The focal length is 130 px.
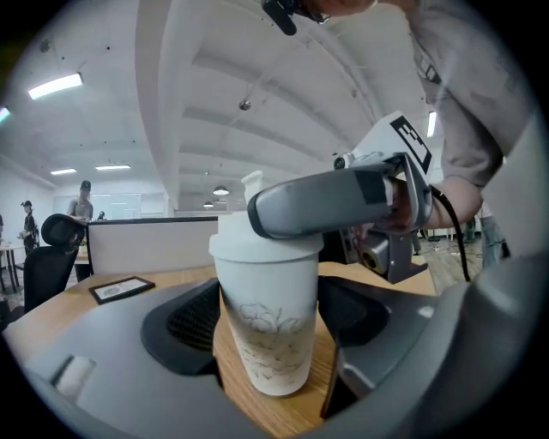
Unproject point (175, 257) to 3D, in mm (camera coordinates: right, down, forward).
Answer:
(-475, 195, 538)

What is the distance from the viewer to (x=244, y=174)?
239.16 inches

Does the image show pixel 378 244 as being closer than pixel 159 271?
Yes

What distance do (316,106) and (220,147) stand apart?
3.28 meters

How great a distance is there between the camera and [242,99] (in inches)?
90.71

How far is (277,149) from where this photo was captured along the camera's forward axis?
4.56 m

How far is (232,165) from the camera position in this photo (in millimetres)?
5041

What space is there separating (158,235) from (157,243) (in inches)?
1.48

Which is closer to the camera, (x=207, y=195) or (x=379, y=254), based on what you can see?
(x=379, y=254)

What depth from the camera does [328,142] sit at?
420.1cm

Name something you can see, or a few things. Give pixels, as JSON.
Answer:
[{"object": "white cup-shaped bottle", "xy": [268, 343]}]

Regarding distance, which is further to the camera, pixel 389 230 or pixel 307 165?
pixel 307 165

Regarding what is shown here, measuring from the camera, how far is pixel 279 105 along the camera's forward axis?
258.7 cm

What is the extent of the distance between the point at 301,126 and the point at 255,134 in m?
1.42

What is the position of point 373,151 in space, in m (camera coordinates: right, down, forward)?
(0.092, -0.061, 0.092)

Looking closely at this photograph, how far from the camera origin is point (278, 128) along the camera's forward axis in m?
3.46

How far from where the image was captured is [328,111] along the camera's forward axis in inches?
104.60

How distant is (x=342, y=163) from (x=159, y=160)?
286.6 centimetres
